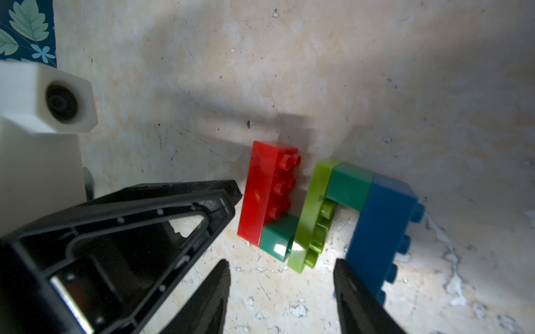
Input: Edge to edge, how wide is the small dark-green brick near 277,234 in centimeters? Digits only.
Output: 2.0
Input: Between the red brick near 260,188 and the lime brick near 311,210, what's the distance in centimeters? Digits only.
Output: 3.5
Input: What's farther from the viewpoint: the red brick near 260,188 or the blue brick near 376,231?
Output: red brick
